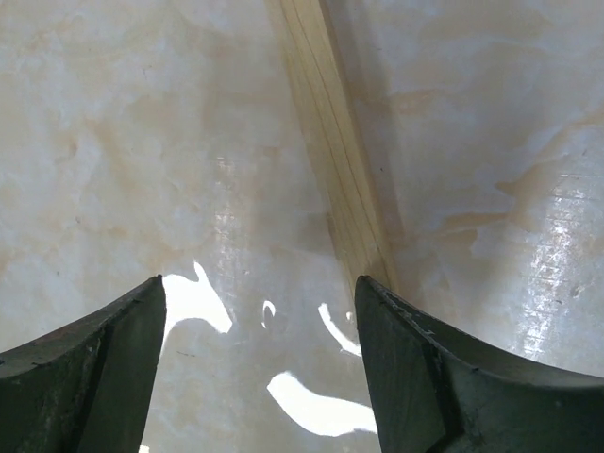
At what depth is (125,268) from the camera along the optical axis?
224 millimetres

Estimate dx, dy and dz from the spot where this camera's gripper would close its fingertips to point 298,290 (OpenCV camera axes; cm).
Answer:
(1.4, 0.7, 3.5)

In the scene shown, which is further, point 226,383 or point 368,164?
point 226,383

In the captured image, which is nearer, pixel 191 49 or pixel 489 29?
pixel 489 29

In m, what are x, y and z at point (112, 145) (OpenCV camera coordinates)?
(-0.098, -0.042, 0.205)

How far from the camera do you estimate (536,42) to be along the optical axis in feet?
0.425

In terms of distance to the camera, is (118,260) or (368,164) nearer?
(368,164)

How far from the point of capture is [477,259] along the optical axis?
0.497ft

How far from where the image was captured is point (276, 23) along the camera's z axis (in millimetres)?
157

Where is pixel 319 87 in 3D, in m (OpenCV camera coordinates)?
(0.006, -0.053, 0.156)

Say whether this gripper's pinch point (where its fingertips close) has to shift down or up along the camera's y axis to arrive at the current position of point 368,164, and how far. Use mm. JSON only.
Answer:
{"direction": "up", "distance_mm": 45}

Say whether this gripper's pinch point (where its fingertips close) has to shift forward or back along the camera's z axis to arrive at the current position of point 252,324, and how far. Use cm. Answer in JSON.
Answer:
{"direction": "forward", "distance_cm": 5.0}

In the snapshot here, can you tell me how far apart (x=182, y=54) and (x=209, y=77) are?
0.017m

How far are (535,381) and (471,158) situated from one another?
0.096 meters

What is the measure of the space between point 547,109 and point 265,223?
0.362ft

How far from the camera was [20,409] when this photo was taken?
0.188ft

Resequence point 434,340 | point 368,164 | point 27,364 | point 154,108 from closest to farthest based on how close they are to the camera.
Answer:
point 27,364 → point 434,340 → point 368,164 → point 154,108

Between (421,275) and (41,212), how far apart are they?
0.737ft

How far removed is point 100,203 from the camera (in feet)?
0.717

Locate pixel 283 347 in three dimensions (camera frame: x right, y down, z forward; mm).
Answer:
(-9, 58, 194)

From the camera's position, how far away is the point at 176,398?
234 mm

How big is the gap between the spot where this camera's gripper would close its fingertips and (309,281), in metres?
0.037

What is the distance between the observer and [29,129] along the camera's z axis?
8.90 inches

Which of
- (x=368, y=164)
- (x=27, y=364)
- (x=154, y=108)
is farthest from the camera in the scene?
(x=154, y=108)

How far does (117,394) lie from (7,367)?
0.034m

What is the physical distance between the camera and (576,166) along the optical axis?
0.134 metres
